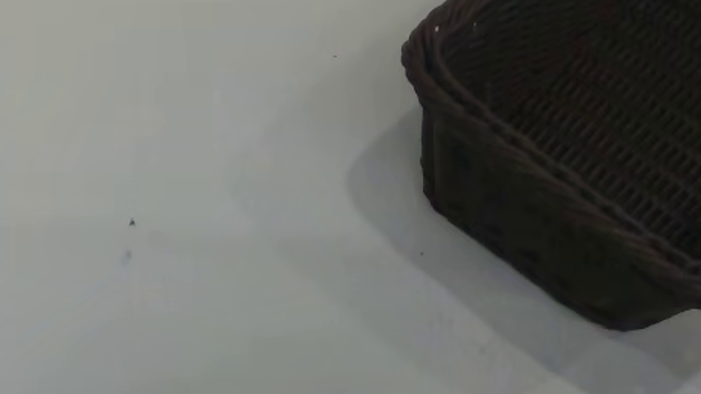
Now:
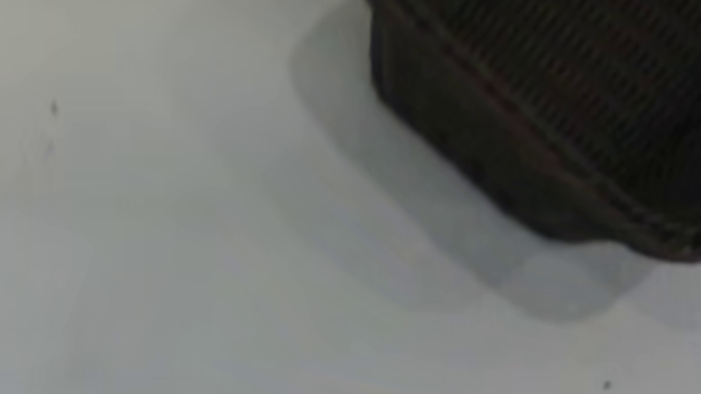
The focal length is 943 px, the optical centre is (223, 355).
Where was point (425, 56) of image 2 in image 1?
[474, 138]
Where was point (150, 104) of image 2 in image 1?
[217, 215]
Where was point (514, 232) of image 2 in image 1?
[574, 323]
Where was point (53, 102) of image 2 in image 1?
[128, 215]
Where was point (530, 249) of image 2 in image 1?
[591, 338]
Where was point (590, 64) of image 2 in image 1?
[633, 172]
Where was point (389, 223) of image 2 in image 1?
[449, 315]
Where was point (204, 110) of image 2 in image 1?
[268, 219]
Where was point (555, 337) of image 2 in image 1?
out of view
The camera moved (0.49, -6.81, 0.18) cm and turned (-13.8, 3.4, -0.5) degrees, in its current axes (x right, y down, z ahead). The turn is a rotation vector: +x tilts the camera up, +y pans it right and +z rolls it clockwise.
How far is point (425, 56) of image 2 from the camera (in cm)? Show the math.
Same point in image 1: (474, 138)
Lens distortion: small
Without the rotation = (474, 138) rotated by (13.8, -3.4, 0.5) degrees = (437, -113)
Disparity in y = -113 - 56 = -169 px
Pixels from centre = -113 - 355 = -468 px
Depth = (focal length * move down - pixels from centre * move ahead) / disparity = (943 * (-6.81) - (-468) * 0.18) / (-169) = (-6421.83 - (-84.24)) / (-169) = -6337.59 / (-169) = 37.5 cm
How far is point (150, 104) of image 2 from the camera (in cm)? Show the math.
Same point in image 1: (217, 215)
Lens distortion: small
Without the rotation = (217, 215) rotated by (13.8, -3.4, 0.5) degrees = (161, -32)
Disparity in y = -32 - 104 = -136 px
Pixels from centre = -32 - 355 = -387 px
Depth = (focal length * move down - pixels from centre * move ahead) / disparity = (943 * (-6.81) - (-387) * 0.18) / (-136) = (-6421.83 - (-69.66)) / (-136) = -6352.17 / (-136) = 46.7 cm
